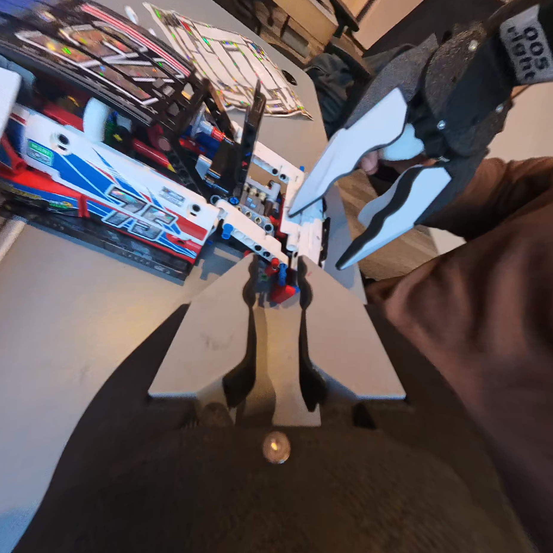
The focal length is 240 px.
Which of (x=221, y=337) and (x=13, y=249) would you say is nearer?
(x=221, y=337)

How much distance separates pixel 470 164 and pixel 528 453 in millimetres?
188

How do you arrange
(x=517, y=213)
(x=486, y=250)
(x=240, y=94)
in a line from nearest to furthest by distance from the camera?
(x=486, y=250)
(x=517, y=213)
(x=240, y=94)

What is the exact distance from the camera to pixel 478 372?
0.171 meters

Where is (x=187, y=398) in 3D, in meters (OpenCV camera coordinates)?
(-0.023, 0.032, 0.063)

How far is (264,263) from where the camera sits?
0.591ft

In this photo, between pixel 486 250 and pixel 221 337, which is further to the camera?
pixel 486 250

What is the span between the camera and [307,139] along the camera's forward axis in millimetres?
355

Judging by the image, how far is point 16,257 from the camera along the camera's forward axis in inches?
4.83

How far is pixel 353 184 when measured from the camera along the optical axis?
79.80 inches

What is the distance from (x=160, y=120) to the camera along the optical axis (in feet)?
0.389

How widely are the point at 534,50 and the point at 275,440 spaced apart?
0.226m

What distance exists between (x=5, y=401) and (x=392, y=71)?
0.262 metres

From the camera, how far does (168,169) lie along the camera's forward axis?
0.549 feet

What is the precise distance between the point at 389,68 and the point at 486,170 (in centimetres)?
25.4

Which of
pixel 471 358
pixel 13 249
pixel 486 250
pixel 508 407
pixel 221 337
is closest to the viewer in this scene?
pixel 221 337

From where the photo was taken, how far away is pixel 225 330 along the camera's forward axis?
82 millimetres

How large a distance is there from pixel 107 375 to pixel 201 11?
49.0cm

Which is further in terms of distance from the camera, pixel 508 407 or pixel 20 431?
pixel 508 407

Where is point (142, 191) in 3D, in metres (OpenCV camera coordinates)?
(-0.070, -0.045, 0.127)

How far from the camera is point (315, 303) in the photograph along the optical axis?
0.310 ft

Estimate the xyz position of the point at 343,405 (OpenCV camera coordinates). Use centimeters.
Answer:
(1.7, 3.3, 6.0)

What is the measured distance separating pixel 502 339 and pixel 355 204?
1877 mm
